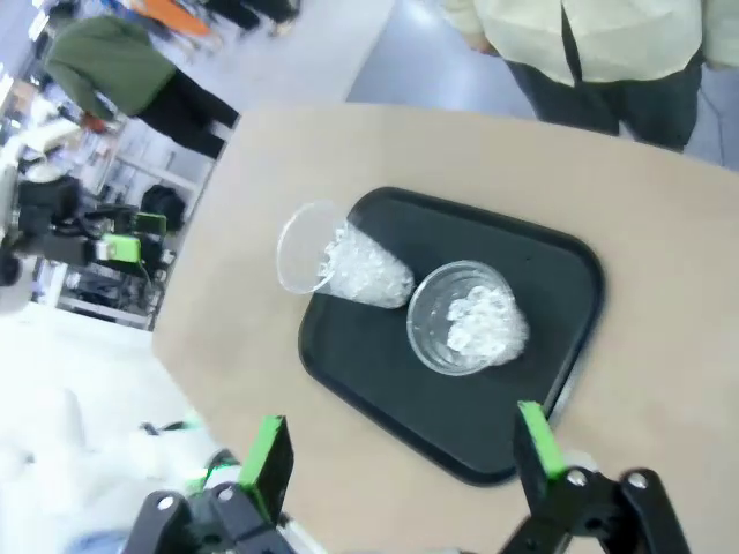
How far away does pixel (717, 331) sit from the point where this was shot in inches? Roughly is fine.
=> 10
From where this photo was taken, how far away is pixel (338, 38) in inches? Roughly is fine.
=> 100
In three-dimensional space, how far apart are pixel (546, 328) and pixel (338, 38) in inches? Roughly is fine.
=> 110
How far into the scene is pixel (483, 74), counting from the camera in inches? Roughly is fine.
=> 66
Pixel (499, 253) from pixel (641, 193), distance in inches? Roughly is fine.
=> 7
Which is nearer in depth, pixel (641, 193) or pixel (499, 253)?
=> pixel (641, 193)
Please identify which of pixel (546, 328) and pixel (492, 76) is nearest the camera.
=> pixel (546, 328)
